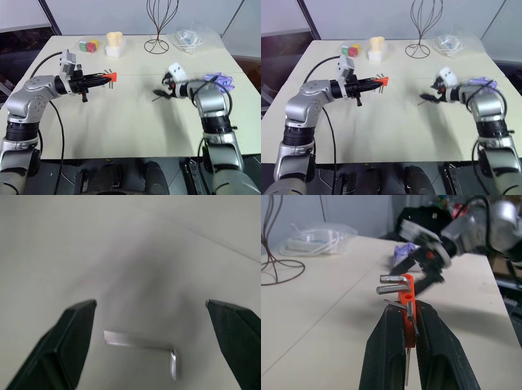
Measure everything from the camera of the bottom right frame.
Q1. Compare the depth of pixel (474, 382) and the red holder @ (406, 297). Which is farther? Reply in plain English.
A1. The red holder @ (406, 297) lies farther out.

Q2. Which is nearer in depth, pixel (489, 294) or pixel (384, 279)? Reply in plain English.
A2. Looks like pixel (384, 279).

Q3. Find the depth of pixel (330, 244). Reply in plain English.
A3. Maybe 22.3 inches.

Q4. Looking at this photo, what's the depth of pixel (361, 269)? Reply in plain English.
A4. Looks like 19.6 inches.

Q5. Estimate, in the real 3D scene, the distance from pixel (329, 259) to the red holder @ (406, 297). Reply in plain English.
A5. I'd say 20.5 inches.

